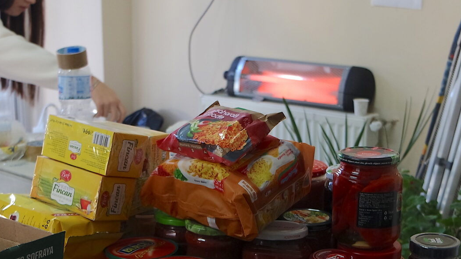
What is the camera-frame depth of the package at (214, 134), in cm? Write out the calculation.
Opposite edges: (158, 144), (284, 116)
Actual span across the view ≈ 21.4 cm
Span in pixels = √((284 - 158)² + (144 - 116)²) = 129 px
Focal length ≈ 750 px
Distance from the camera = focal length · actual span / span in pixels = 750 · 21.4 / 129 = 124.4 cm
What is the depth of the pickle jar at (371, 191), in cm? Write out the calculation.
Opposite edges: (367, 147), (367, 249)
Actual span across the view ≈ 14.7 cm
Span in pixels = 249 - 147 = 102 px
Distance from the camera = focal length · actual span / span in pixels = 750 · 14.7 / 102 = 108.1 cm
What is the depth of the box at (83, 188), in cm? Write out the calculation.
Opposite edges: (32, 180), (132, 203)
Actual span across the view ≈ 17.4 cm
Span in pixels = √((132 - 32)² + (203 - 180)²) = 103 px
Distance from the camera = focal length · actual span / span in pixels = 750 · 17.4 / 103 = 126.7 cm
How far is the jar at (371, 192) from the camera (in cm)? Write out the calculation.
Opposite edges: (366, 146), (366, 249)
Actual span across the view ≈ 14.7 cm
Span in pixels = 249 - 146 = 103 px
Distance from the camera = focal length · actual span / span in pixels = 750 · 14.7 / 103 = 107.0 cm
